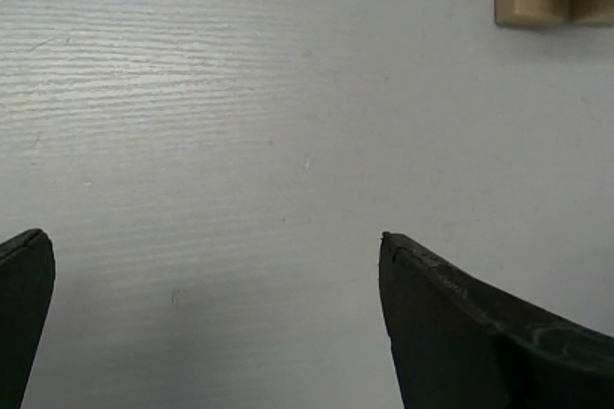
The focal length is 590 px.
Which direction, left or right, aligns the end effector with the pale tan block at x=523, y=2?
Right.
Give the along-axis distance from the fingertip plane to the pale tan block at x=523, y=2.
Approx. 16.2 centimeters.
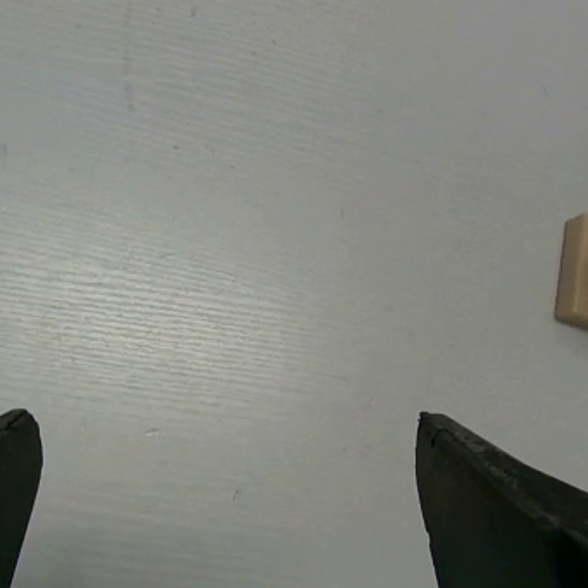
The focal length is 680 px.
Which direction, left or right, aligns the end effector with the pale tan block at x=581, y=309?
Right.
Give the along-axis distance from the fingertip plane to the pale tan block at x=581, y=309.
Approx. 16.9 centimeters.
